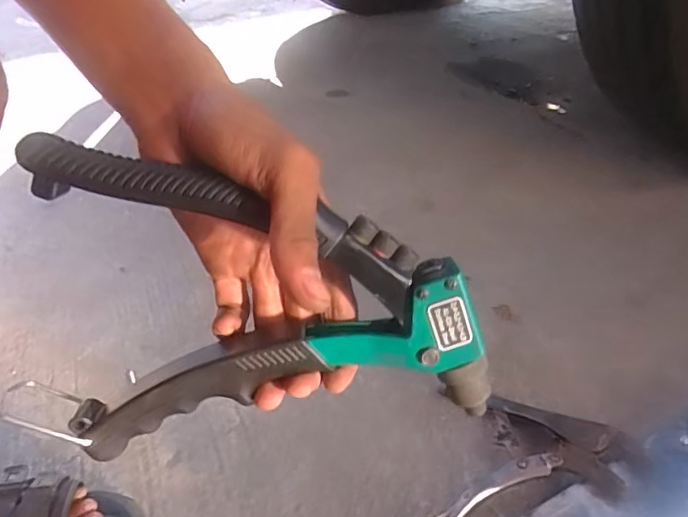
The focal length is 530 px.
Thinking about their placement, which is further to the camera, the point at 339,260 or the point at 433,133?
the point at 433,133

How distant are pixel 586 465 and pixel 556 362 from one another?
0.153 metres

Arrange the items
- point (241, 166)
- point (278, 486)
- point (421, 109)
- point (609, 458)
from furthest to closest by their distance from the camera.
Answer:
point (421, 109) → point (278, 486) → point (609, 458) → point (241, 166)

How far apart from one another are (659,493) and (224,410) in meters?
0.428

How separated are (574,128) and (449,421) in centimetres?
75.8

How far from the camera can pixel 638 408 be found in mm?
509

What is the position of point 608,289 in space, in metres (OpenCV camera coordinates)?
(0.343, 0.040, 0.656)

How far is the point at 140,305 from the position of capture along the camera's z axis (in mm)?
761

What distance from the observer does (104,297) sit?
2.592 feet

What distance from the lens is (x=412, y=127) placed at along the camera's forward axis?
110.7 centimetres

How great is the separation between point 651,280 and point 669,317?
6.3cm

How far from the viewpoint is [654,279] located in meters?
0.661

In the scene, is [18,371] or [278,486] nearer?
[278,486]

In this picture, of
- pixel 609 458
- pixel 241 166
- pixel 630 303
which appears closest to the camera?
pixel 241 166

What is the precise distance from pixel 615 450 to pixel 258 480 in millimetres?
330

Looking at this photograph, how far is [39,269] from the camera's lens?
0.852 metres

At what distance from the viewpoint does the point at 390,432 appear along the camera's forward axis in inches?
21.43

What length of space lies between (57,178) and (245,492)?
1.265 feet

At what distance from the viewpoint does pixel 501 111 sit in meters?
1.198

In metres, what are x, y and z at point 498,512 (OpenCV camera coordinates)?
(0.136, 0.221, 0.457)

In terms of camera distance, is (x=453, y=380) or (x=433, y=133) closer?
(x=453, y=380)

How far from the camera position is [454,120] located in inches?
43.34

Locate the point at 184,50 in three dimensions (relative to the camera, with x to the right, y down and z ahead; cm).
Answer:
(-7.2, -9.5, 24.8)
